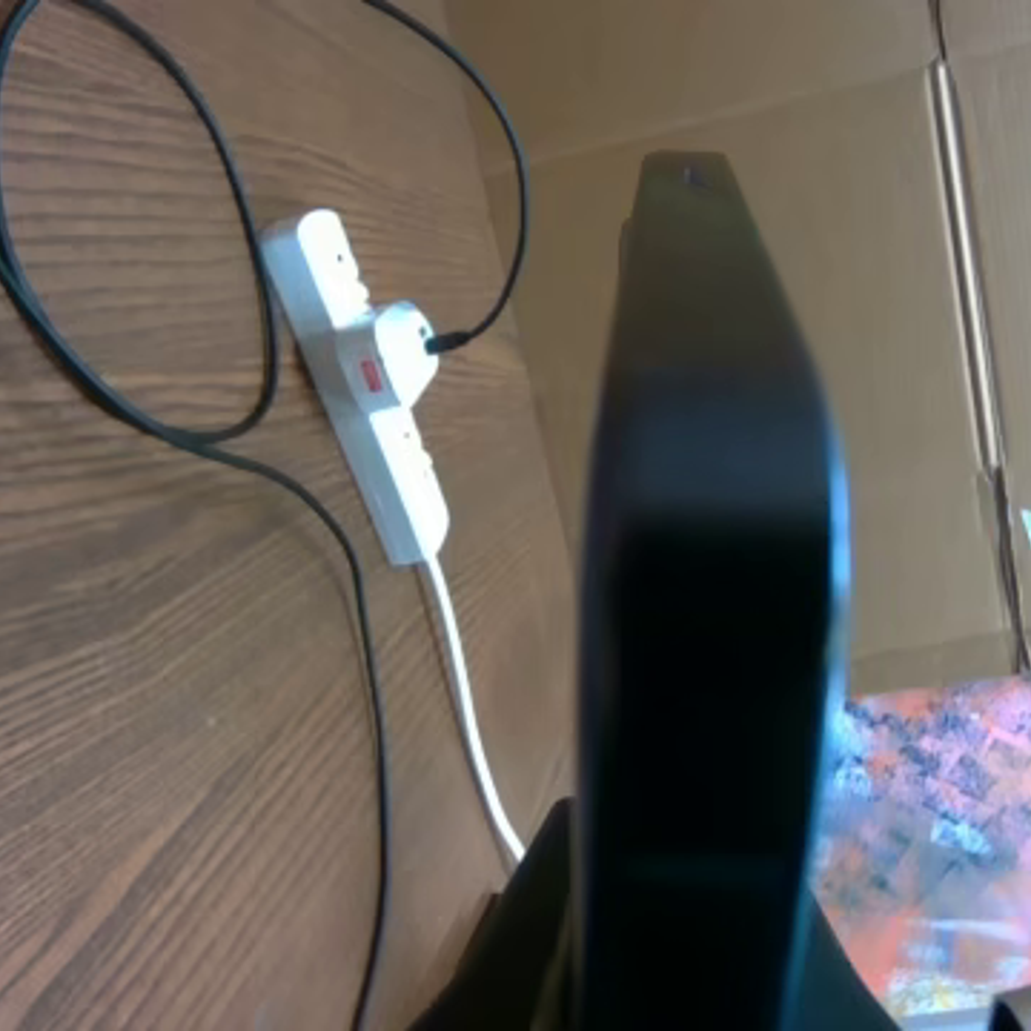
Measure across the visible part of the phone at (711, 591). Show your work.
Actual span ≈ 1.3 cm
Opposite edges: (582, 591), (840, 591)
Apparent span = 840 − 582 = 258 px
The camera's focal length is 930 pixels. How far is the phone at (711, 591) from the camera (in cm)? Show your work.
Distance = focal length × actual span / apparent span = 930 × 1.3 / 258 = 4.7 cm
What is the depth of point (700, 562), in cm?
4.6
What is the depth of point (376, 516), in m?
0.547
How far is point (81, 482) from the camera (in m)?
0.329
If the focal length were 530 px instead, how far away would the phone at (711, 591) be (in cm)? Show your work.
Distance = focal length × actual span / apparent span = 530 × 1.3 / 258 = 2.7 cm
